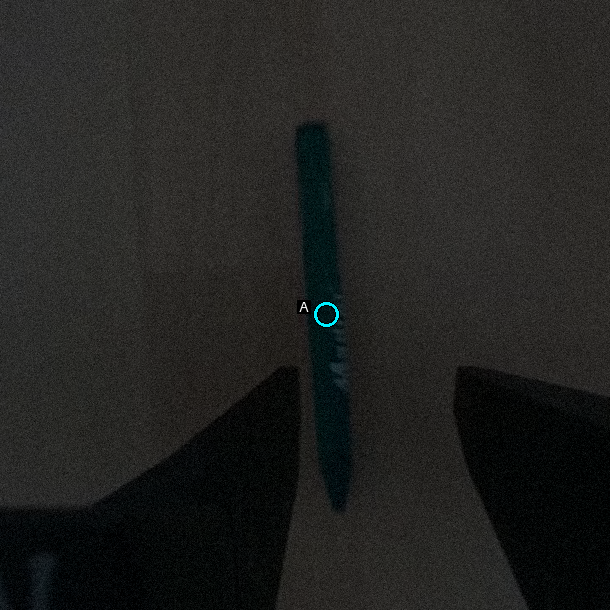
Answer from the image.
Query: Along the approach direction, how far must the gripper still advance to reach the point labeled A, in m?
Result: Estimated 0.025 m.
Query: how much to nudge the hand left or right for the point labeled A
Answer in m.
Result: 0.009 m left to line up with the point labeled A.
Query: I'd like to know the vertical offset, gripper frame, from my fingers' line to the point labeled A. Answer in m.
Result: That's 0.008 m up, gripper frame.
